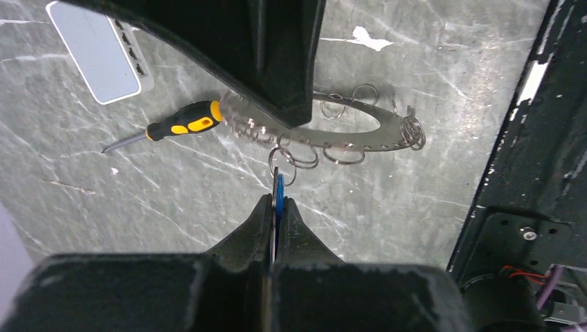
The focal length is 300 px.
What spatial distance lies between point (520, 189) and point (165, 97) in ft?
1.214

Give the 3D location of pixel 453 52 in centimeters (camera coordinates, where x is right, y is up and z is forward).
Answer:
(13.0, 9.4, 24.0)

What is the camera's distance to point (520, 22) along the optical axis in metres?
0.220

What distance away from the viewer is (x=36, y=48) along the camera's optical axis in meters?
0.347

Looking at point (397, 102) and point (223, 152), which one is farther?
point (223, 152)

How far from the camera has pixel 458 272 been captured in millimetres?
330

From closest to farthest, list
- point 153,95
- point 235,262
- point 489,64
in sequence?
point 235,262
point 489,64
point 153,95

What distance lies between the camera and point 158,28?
0.074 m

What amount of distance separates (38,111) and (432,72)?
18.79 inches

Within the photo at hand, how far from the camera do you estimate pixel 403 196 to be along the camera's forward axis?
30.9 cm

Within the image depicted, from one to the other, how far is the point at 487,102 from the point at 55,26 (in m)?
0.445

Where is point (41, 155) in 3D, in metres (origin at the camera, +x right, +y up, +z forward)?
(-0.366, 0.018, 0.430)

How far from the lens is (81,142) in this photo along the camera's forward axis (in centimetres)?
39.7

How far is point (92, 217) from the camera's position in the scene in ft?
1.526

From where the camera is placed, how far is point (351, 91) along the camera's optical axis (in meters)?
0.275

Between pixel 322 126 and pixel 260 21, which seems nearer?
pixel 260 21

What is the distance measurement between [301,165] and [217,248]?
243 mm

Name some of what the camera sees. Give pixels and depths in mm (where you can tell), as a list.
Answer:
- keyring [391, 127]
- blue tag [279, 190]: 129 mm
